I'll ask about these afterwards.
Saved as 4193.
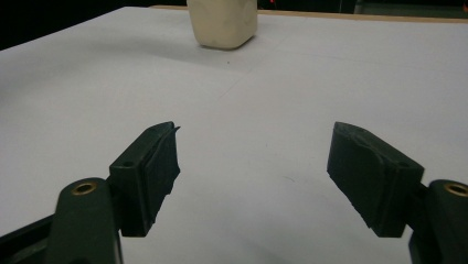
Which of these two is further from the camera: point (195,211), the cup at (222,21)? The cup at (222,21).
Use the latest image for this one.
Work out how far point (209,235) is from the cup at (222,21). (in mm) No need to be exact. Around 267 millimeters.
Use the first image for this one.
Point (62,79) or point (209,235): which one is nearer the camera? Point (209,235).
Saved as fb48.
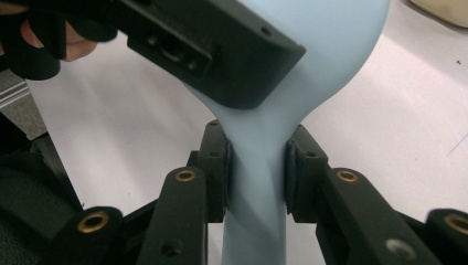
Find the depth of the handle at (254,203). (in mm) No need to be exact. Around 87 millimeters.
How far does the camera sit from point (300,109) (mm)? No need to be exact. Around 85 millimeters.
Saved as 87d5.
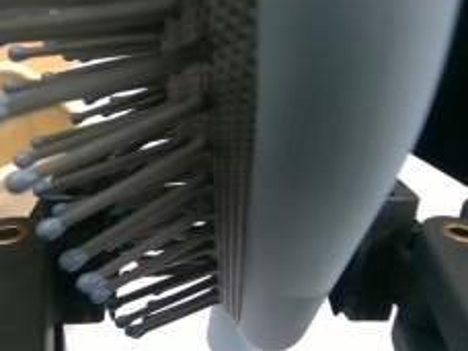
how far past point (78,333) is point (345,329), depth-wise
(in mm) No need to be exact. Around 62 millimeters.
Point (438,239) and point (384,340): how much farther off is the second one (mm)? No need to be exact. Around 250 millimeters.
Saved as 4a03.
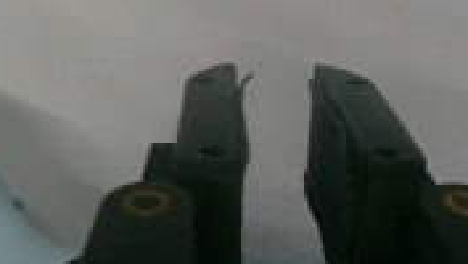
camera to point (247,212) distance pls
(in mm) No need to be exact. Around 143 millimeters.
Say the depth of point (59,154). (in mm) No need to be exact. Around 144 millimeters.
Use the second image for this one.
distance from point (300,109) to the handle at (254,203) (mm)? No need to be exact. Around 38 millimeters.
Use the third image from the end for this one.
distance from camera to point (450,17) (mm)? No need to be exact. Around 201 millimeters.
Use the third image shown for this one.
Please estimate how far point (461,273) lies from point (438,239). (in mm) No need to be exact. Around 10 millimeters.
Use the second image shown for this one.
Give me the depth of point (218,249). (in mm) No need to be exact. Around 136 millimeters.
